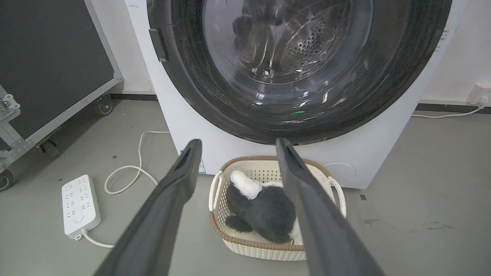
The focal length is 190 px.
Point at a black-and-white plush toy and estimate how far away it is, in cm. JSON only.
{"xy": [261, 207], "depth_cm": 46.5}
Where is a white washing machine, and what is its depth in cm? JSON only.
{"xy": [305, 71], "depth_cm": 42.3}
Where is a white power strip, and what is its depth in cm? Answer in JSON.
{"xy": [81, 207], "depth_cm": 59.0}
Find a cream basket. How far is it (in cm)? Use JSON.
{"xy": [259, 168], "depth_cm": 55.6}
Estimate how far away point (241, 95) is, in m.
0.45
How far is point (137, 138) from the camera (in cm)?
89.5
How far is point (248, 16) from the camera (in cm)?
36.0
